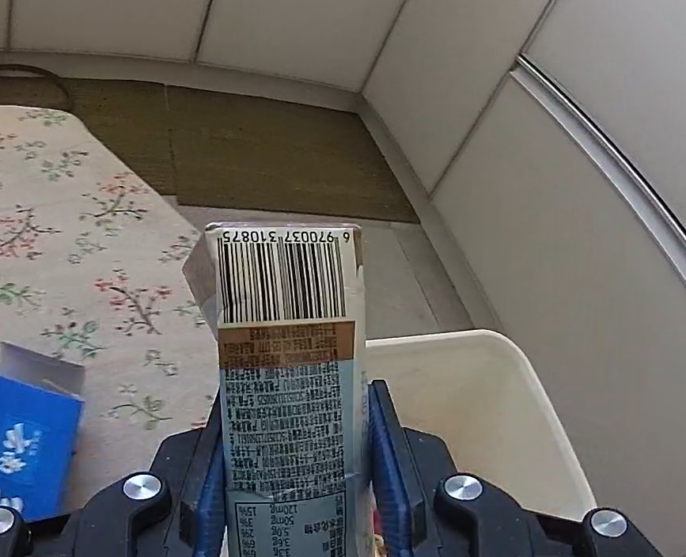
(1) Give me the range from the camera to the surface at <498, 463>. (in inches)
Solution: 17.9
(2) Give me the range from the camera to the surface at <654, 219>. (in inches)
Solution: 20.1
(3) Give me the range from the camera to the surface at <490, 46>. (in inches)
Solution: 29.6
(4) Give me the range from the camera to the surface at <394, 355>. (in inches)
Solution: 15.6
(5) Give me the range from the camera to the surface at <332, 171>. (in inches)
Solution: 39.6
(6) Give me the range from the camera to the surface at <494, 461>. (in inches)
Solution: 18.1
